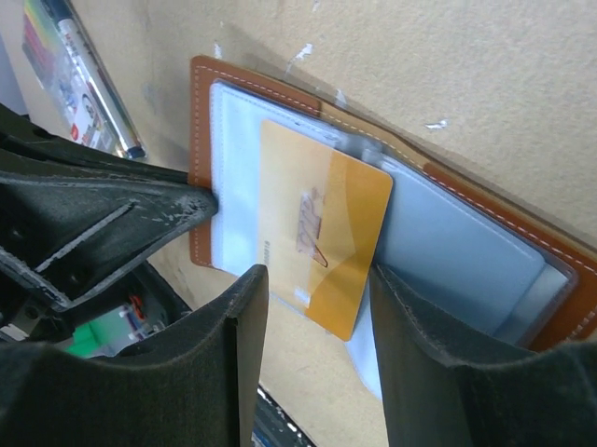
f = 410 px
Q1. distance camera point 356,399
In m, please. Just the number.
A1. 0.205

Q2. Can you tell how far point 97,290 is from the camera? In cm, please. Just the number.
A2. 18.9

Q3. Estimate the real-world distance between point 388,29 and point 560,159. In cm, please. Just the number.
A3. 5.8

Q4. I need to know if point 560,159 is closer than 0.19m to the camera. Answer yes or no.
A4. Yes

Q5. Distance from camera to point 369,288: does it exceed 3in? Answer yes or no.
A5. Yes

